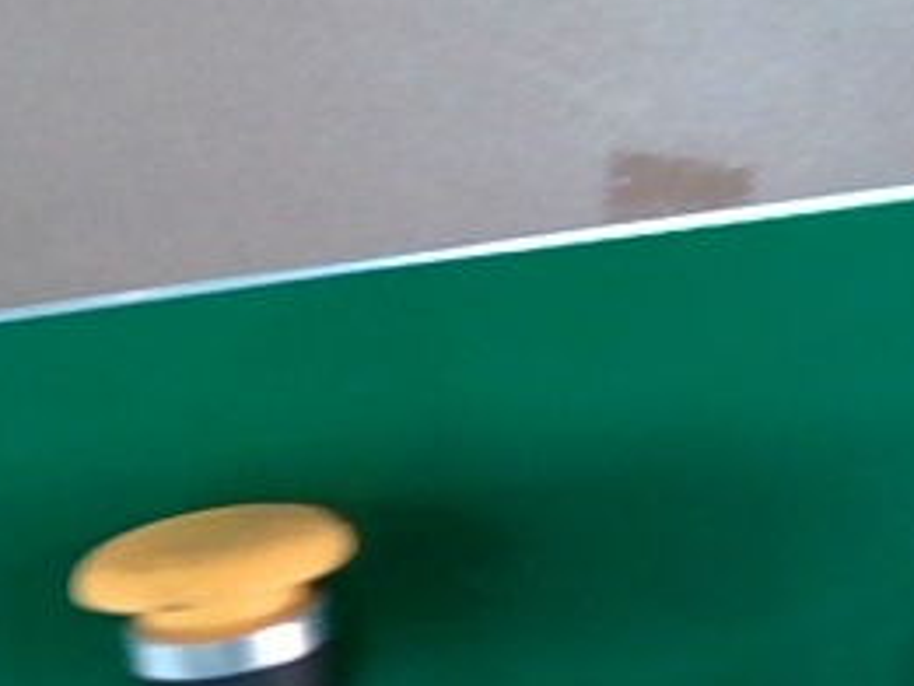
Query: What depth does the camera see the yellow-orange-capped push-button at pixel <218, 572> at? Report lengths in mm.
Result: ~189 mm
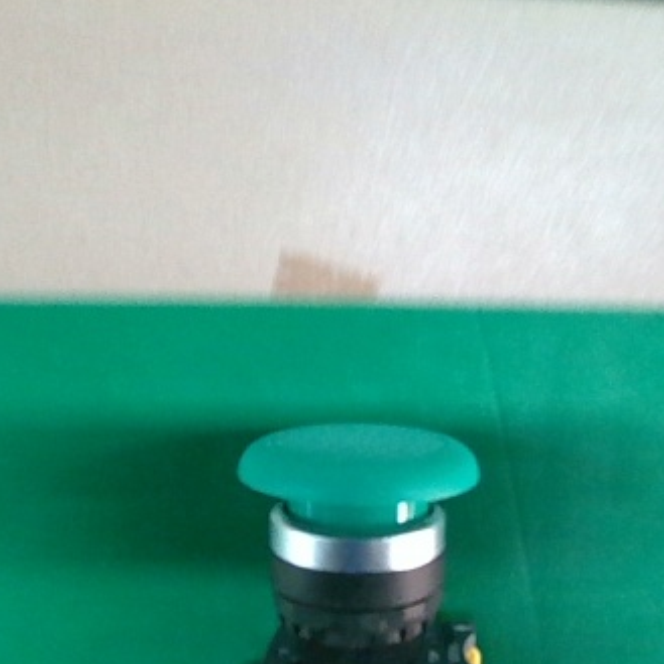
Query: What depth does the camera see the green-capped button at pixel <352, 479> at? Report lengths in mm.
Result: ~127 mm
